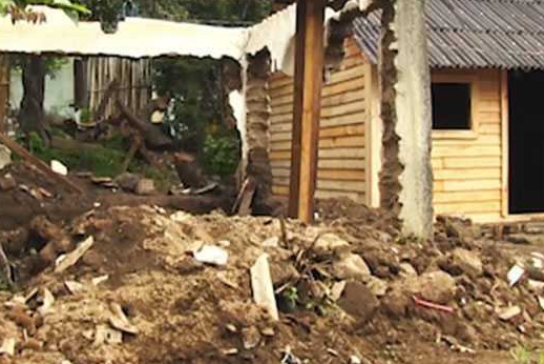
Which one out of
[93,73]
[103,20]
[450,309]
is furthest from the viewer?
[93,73]

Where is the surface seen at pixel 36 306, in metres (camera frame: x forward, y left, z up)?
(5.80, 1.64, -0.86)

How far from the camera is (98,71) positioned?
2288 cm

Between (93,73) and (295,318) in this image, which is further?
(93,73)

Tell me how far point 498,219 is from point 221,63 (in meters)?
8.37

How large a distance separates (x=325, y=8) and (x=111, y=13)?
9.08m

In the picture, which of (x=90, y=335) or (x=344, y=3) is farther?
(x=344, y=3)

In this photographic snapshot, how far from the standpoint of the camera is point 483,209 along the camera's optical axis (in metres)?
12.8

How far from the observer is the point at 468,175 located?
41.7ft

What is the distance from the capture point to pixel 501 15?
45.4ft

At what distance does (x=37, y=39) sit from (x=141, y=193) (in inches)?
109

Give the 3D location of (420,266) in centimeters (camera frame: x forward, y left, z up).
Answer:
(725, -130, -74)

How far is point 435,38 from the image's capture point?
12416 millimetres

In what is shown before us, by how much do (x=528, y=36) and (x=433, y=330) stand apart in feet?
26.4

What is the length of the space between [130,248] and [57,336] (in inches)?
44.5

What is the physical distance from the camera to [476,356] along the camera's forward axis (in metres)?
6.42

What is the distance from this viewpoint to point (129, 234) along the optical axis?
6.53m

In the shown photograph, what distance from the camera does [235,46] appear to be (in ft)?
42.3

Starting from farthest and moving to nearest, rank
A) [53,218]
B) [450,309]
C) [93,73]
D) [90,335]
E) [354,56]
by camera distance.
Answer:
[93,73], [354,56], [53,218], [450,309], [90,335]

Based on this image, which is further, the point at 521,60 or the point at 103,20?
the point at 103,20

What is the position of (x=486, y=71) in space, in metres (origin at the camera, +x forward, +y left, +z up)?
(12.84, -3.35, 1.73)

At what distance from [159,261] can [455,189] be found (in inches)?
291

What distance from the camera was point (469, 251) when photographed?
8.02 meters
